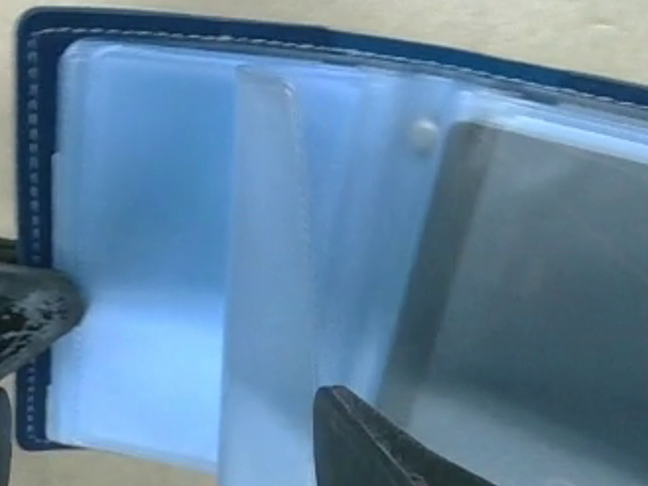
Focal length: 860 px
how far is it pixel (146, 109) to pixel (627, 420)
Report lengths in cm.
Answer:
10.3
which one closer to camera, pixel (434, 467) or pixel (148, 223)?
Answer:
pixel (434, 467)
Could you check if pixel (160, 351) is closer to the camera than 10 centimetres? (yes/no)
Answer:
no
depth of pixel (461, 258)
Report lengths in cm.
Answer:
16.3
